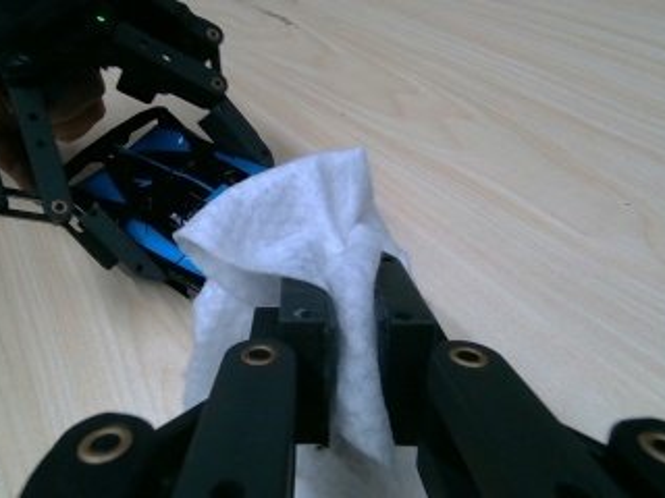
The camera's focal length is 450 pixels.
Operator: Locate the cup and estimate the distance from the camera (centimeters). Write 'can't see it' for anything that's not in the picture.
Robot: can't see it
